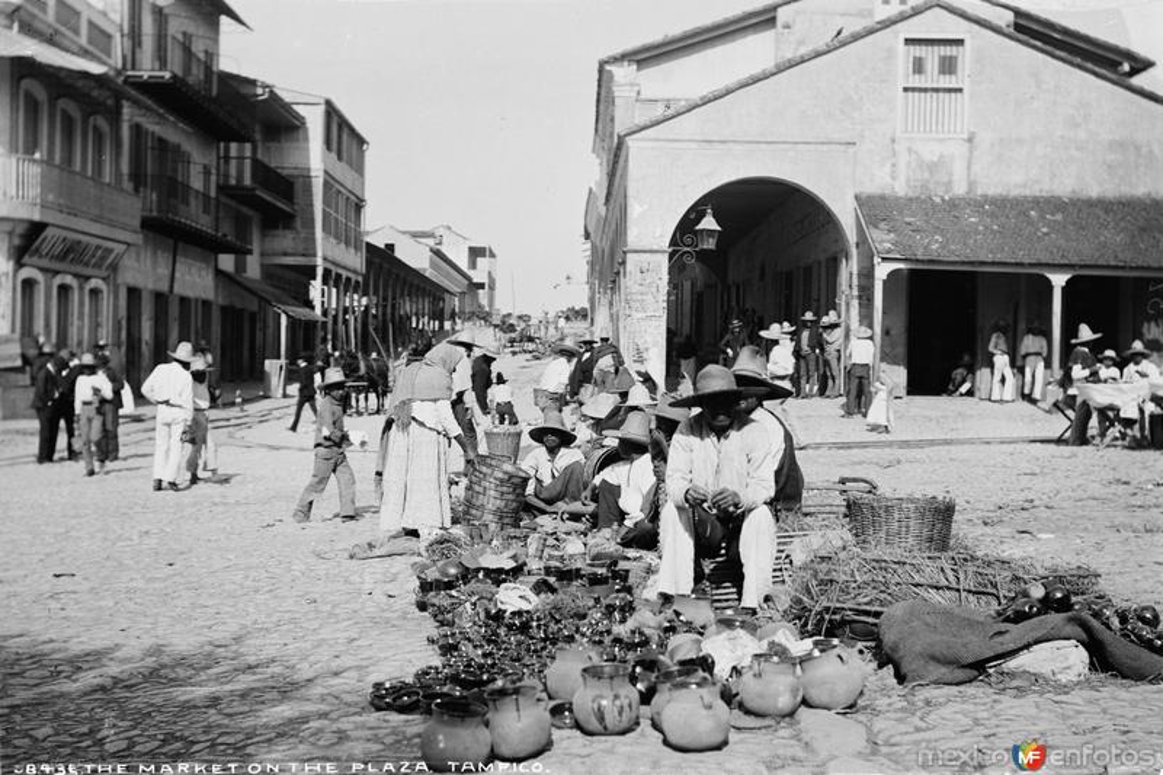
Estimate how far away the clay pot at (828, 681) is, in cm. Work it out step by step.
Edge pixels: (833, 644), (833, 711)
Real span ≈ 28.6 cm
Apparent span = 711 - 644 = 67 px
Focal length ≈ 1200 px
Depth = focal length · real span / apparent span = 1200 · 28.6 / 67 = 512.2 cm
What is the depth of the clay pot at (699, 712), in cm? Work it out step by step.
Edge pixels: (697, 673), (696, 752)
Real span ≈ 30.2 cm
Apparent span = √((697 - 696)² + (752 - 673)²) = 79 px
Depth = focal length · real span / apparent span = 1200 · 30.2 / 79 = 458.7 cm
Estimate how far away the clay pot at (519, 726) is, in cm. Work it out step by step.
Edge pixels: (519, 682), (519, 761)
Real span ≈ 29.7 cm
Apparent span = 761 - 682 = 79 px
Depth = focal length · real span / apparent span = 1200 · 29.7 / 79 = 451.1 cm
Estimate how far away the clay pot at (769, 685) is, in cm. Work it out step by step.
Edge pixels: (769, 653), (769, 718)
Real span ≈ 26.9 cm
Apparent span = 718 - 653 = 65 px
Depth = focal length · real span / apparent span = 1200 · 26.9 / 65 = 496.6 cm
